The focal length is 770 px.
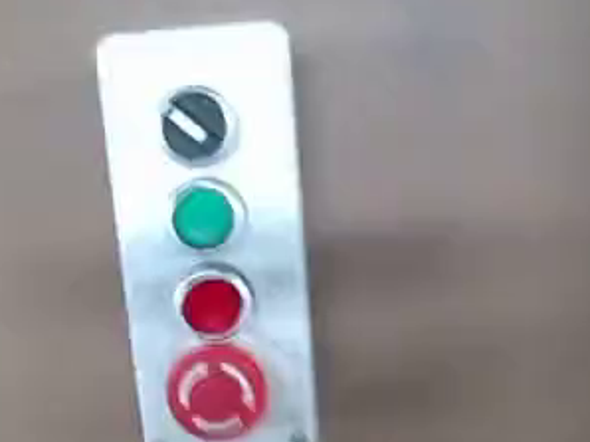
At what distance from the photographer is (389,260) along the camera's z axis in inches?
14.34

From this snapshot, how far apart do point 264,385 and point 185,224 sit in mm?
68

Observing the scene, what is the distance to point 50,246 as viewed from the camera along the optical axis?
1.201 feet

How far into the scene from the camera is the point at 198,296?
28.7 cm

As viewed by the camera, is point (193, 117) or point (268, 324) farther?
point (268, 324)

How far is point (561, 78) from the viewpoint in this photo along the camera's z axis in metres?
0.35

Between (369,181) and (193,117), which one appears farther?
(369,181)

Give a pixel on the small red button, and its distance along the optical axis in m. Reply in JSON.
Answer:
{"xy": [214, 308], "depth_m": 0.287}

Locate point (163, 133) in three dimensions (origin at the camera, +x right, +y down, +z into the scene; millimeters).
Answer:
(-47, -30, 278)

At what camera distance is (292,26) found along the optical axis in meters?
0.35

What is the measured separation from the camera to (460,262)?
0.36 metres

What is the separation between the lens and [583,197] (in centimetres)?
36.0

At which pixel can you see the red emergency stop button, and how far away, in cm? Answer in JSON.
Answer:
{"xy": [218, 393], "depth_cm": 28.4}

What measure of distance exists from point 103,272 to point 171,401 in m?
0.10

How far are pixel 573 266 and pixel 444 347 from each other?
7.1 cm

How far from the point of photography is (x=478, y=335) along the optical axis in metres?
0.37

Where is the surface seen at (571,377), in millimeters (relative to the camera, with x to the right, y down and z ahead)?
(135, 77, 370)

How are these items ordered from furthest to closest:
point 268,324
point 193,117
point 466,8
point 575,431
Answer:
point 575,431
point 466,8
point 268,324
point 193,117

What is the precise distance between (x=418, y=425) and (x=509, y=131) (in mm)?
147
